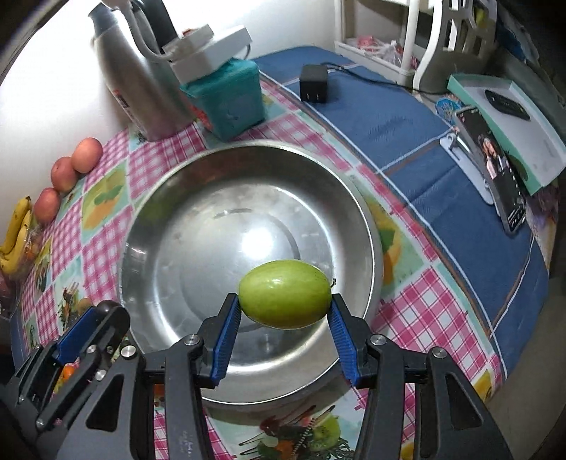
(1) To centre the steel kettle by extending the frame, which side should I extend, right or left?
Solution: Left
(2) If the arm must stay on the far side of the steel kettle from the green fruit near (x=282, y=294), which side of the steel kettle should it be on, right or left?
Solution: Left
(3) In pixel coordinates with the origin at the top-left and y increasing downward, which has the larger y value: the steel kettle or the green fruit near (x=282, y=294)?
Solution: The green fruit
